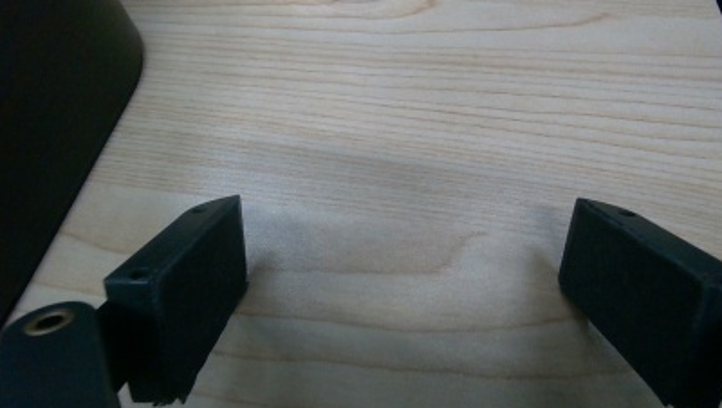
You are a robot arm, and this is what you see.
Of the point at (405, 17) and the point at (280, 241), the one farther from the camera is the point at (405, 17).
